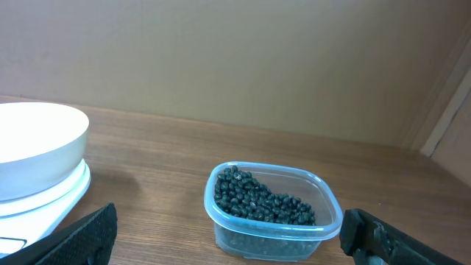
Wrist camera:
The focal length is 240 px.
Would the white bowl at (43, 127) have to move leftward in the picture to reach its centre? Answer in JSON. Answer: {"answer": "no"}
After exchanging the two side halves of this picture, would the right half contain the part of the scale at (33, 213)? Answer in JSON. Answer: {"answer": "yes"}
